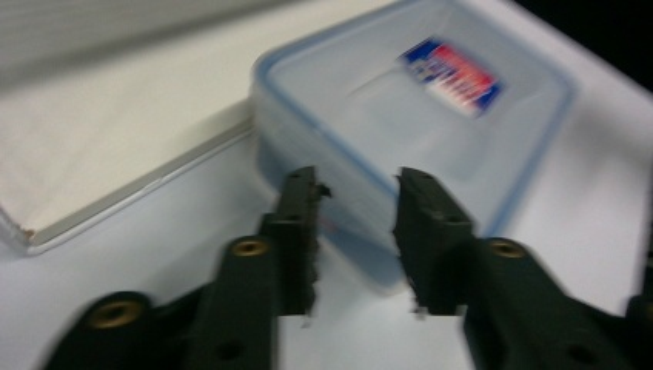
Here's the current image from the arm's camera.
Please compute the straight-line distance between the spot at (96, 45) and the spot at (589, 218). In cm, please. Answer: 35.5
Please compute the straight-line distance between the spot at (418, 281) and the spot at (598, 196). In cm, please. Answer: 27.1
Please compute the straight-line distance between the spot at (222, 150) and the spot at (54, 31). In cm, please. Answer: 11.7
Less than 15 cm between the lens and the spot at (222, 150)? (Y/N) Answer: N
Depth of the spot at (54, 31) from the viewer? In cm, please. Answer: 19.0
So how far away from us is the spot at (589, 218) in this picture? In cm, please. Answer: 25.2
